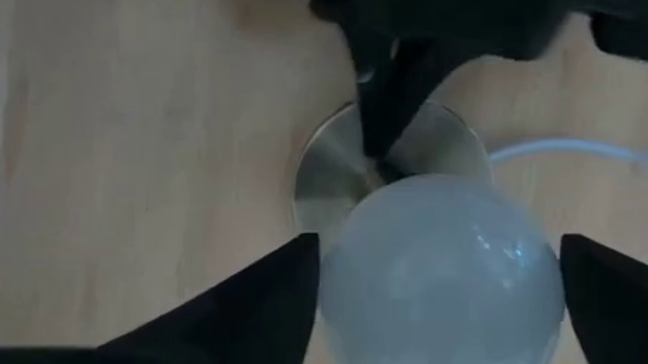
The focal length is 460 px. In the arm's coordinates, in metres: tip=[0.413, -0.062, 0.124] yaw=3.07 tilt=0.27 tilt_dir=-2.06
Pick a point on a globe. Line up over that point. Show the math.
Globe: pixel (439, 289)
Going straight down, the gripper lands at: (438, 246)
Gap right in the picture: about -0.001 m
Gap up in the picture: about -0.007 m
Picture right, in the arm's axes = (cos(yaw), sin(yaw)) = (cos(3.07), sin(3.07)) = (-0.997, 0.072)
Picture up, in the arm's axes = (-sin(yaw), cos(yaw)) = (-0.072, -0.997)
Move = gap right * picture right + gap up * picture up = -0.001 * (-0.997, 0.072) + (-0.007) * (-0.072, -0.997) = (0.002, 0.007) m
Target = tip + move = (0.413, -0.062) + (0.002, 0.007) = (0.415, -0.055) m
Distance to move = sqrt(0.002^2 + 0.007^2) = 0.007 m
Lined up before moving (within 0.02 m)? 0.007 < 0.02, so yes
